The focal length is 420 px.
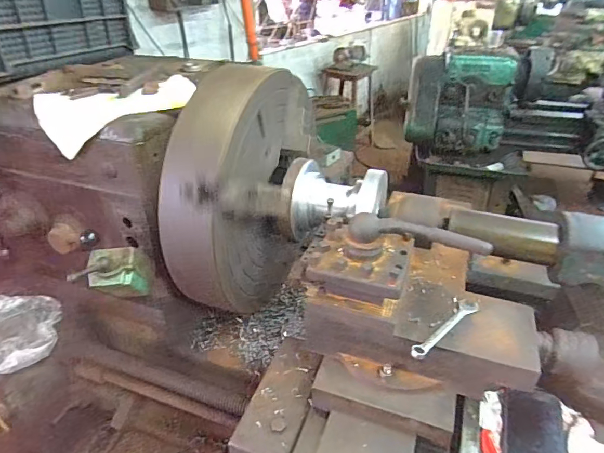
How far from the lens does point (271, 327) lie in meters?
0.996

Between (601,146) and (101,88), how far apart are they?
2.131 meters

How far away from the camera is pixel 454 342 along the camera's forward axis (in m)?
0.607

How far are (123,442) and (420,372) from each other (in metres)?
0.827

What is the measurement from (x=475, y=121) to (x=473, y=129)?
44 mm

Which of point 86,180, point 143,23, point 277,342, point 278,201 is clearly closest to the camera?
point 278,201

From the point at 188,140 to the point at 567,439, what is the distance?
2.374 feet

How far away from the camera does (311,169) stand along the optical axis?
829 millimetres

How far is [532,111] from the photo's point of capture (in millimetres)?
2409

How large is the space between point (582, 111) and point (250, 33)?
6.453 feet

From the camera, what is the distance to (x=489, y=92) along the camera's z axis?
216.5cm

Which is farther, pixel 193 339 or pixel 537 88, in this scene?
pixel 537 88

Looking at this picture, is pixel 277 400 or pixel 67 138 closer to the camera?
pixel 277 400

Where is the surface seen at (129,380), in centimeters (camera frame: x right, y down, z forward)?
(-39.2, 34.9, 95.1)

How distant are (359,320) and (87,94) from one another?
0.688m

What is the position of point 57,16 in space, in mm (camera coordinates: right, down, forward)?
(-560, -482, 957)

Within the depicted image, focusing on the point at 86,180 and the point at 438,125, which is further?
the point at 438,125

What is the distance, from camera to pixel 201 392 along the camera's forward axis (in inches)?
35.08

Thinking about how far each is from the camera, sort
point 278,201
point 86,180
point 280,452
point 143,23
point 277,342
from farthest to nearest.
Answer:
point 143,23
point 277,342
point 86,180
point 278,201
point 280,452

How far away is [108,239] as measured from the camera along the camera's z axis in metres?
0.869

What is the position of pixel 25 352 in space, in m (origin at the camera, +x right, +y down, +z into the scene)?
(-0.553, 0.253, 0.835)

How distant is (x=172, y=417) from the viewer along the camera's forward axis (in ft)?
3.621

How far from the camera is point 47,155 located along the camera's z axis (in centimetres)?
80.5
